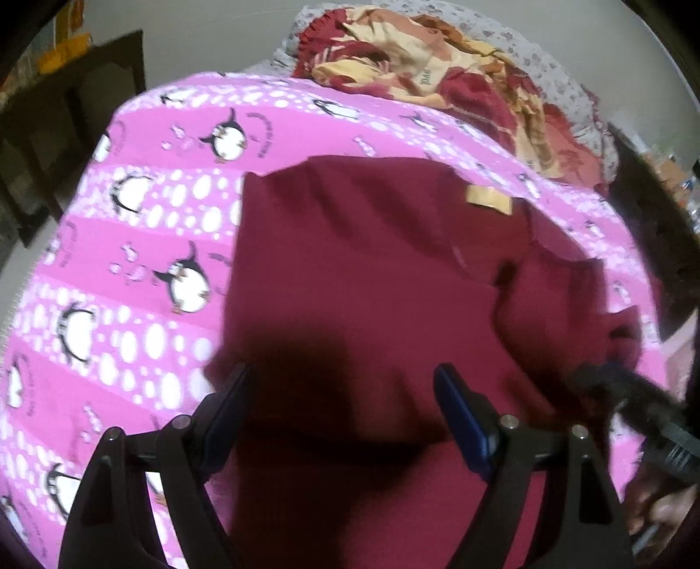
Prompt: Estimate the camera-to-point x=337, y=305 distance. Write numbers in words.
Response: One hundred sixty-five millimetres.

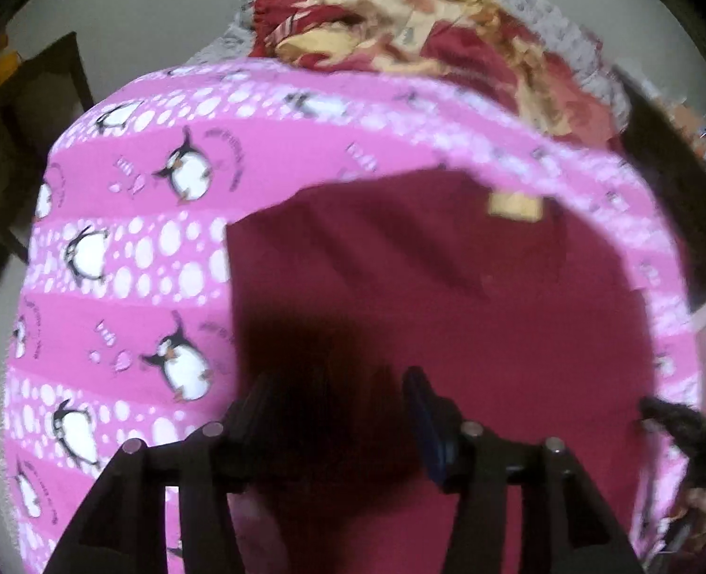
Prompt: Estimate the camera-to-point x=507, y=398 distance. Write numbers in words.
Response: One hundred sixty-six millimetres.

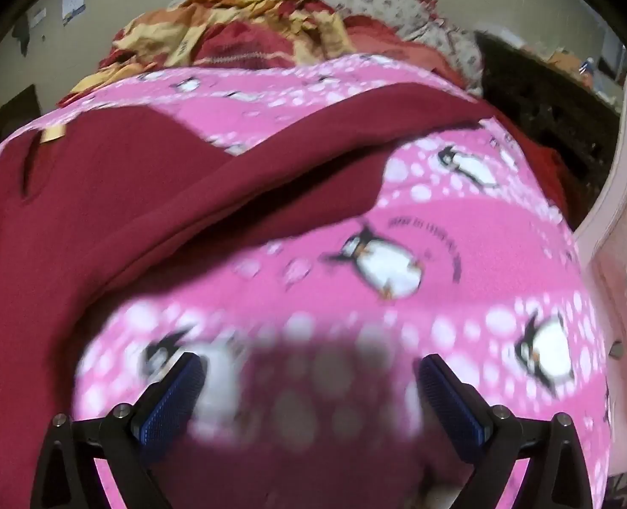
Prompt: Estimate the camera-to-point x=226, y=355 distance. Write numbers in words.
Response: One hundred seven millimetres.

